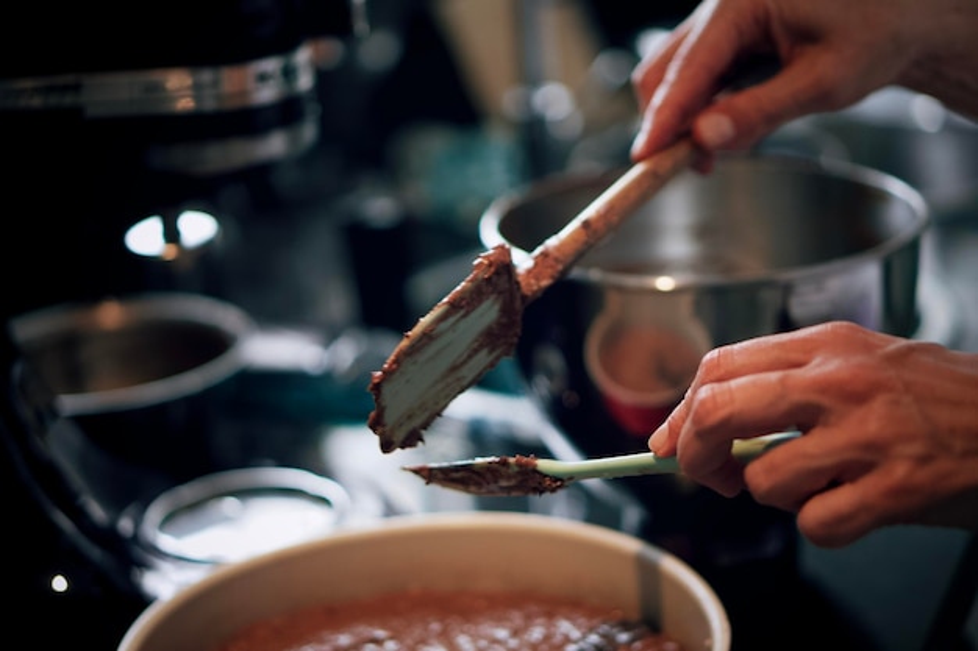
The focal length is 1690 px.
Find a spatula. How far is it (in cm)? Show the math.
Position in the image: (564, 472)
Edges: (405, 469), (799, 434)
Span in pixels = √((799 - 405)² + (469 - 434)²) = 396 px
Physical span ≈ 17.0 cm
Depth = focal length × physical span / span in pixels = 1690 × 17.0 / 396 = 72.6 cm
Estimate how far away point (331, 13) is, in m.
0.89
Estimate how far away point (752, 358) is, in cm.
68.1
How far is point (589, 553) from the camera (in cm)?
84.3
